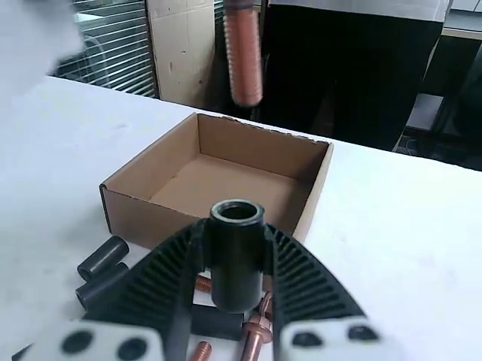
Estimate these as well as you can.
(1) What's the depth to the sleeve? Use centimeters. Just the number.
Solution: 11.8
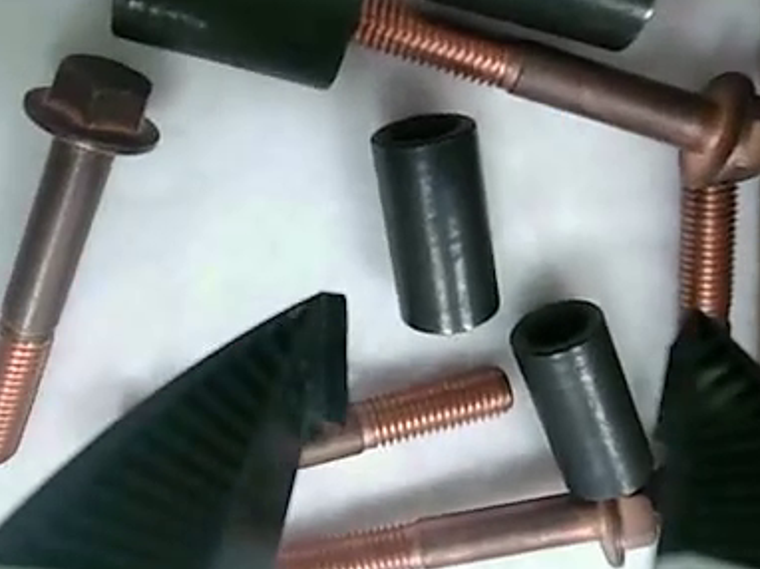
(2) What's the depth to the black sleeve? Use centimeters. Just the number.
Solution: 16.1
